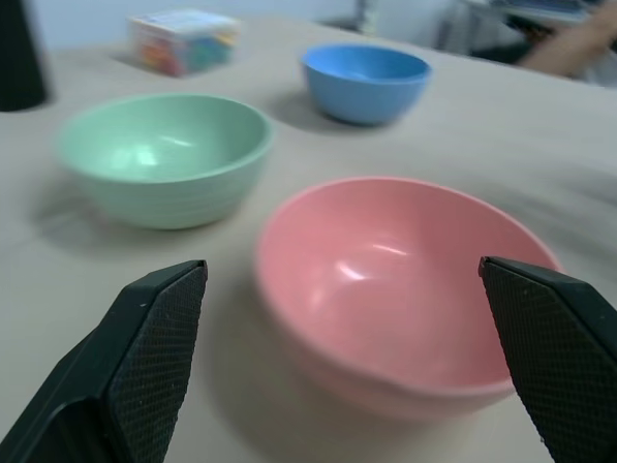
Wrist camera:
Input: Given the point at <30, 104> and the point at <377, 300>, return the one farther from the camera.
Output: the point at <30, 104>
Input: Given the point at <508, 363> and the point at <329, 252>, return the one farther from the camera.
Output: the point at <329, 252>
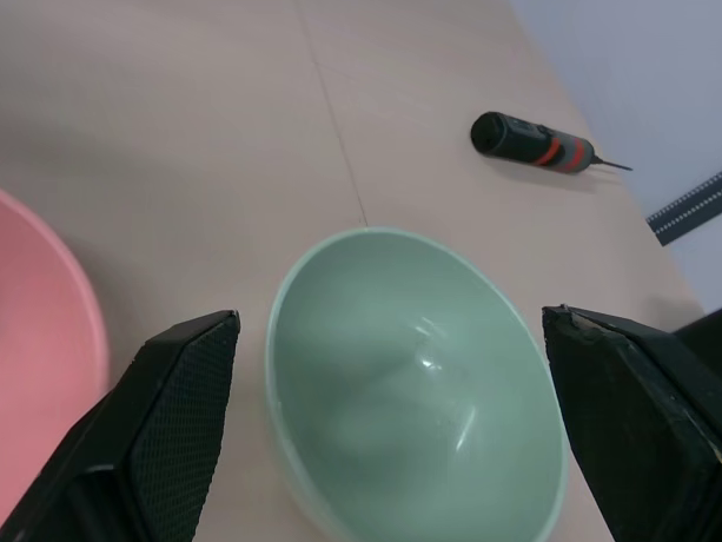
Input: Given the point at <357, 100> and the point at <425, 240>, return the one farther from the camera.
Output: the point at <357, 100>
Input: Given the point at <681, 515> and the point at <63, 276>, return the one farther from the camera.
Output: the point at <63, 276>
